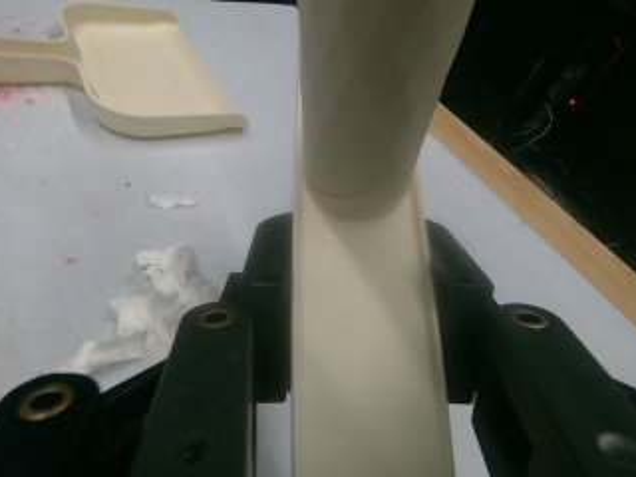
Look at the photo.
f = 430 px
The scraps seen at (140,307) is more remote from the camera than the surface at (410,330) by 0.12 meters.
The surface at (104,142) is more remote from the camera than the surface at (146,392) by 0.21 meters.
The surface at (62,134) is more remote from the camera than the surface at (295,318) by 0.19 meters.
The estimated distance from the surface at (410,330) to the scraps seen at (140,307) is 0.16 meters.
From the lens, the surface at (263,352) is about 0.08 meters away.
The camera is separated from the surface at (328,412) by 0.07 meters.
